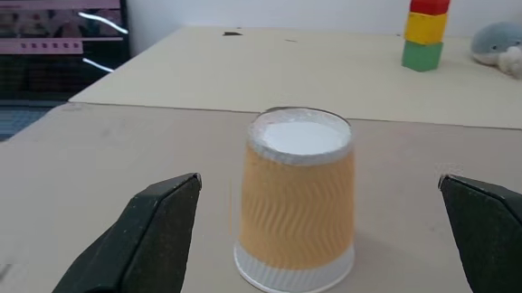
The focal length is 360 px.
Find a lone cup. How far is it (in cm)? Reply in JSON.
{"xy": [298, 203], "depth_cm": 16.8}
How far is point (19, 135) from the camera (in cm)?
33.5
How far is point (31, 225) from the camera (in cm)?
23.0
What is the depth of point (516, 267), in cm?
6.9
